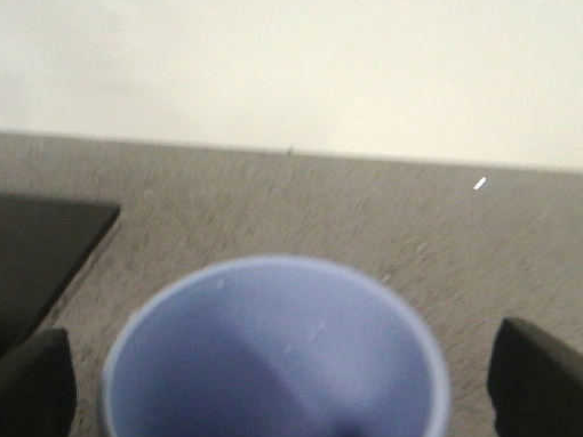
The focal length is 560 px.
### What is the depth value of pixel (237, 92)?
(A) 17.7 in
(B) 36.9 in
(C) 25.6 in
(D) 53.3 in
(A) 17.7 in

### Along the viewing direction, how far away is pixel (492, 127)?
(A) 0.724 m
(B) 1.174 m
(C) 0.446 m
(C) 0.446 m

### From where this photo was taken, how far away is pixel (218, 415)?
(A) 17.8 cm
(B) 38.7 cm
(A) 17.8 cm

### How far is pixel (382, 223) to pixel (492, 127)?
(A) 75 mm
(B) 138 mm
(B) 138 mm

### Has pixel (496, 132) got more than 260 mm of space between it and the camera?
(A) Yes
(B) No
(A) Yes

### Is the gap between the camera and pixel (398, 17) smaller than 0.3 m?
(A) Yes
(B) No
(B) No

